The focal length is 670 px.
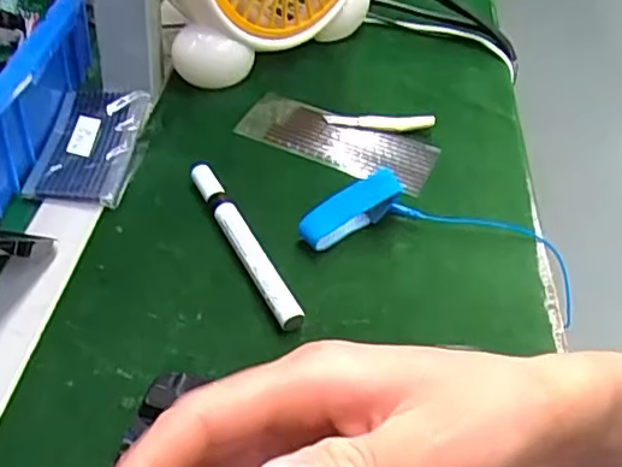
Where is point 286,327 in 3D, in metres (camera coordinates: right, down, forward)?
(-0.014, 0.054, 0.383)

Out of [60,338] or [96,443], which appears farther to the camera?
[60,338]

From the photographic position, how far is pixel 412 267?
0.44 metres

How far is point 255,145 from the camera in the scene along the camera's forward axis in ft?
1.66

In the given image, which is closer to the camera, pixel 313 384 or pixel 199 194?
pixel 313 384

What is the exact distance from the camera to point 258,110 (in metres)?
0.55

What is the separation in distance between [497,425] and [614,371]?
3.26 inches

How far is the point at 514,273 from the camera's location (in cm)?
44.0

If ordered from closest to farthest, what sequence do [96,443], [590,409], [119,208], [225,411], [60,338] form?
[225,411]
[590,409]
[96,443]
[60,338]
[119,208]

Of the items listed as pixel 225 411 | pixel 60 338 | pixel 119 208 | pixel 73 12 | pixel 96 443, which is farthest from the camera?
pixel 73 12

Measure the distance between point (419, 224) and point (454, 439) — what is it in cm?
27.3

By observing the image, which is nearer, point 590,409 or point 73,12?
point 590,409

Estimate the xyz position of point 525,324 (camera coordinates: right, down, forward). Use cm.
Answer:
(13.0, 5.5, 40.9)

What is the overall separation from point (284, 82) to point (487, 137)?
0.564 feet

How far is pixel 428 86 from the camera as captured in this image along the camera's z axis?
0.58 m

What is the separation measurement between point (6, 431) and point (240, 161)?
0.815ft

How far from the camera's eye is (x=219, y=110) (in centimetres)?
53.4

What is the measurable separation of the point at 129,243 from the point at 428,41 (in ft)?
1.23

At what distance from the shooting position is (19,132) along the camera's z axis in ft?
1.43

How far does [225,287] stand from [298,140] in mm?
154

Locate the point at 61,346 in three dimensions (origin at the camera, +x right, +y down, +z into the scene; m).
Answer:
(-0.136, 0.061, 0.365)

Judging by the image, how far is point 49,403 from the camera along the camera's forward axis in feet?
1.11

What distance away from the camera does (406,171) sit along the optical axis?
50.3cm
